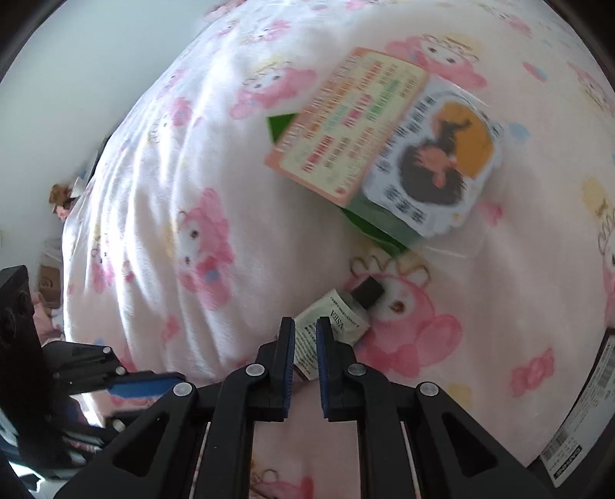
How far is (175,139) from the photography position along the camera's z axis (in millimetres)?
210

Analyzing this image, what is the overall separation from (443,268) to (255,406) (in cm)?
10.6

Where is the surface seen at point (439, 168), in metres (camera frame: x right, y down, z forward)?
(0.065, -0.045, 0.094)

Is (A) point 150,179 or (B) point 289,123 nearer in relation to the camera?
(B) point 289,123

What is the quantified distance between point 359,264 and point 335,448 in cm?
11.1

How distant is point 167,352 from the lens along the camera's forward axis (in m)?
0.17

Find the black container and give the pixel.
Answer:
[572, 429]

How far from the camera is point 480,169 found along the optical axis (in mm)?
88

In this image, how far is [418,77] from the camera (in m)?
0.09

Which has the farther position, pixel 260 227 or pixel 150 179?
pixel 150 179

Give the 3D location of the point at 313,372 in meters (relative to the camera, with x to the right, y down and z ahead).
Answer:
(0.005, 0.059, 0.118)

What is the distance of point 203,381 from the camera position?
5.85 inches

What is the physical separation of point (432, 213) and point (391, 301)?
0.162 ft

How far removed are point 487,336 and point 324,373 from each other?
88 millimetres

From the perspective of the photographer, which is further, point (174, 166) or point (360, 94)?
point (174, 166)

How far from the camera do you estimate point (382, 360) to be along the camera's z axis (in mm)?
112

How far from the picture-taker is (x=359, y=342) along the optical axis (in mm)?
119

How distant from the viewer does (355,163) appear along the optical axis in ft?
0.34
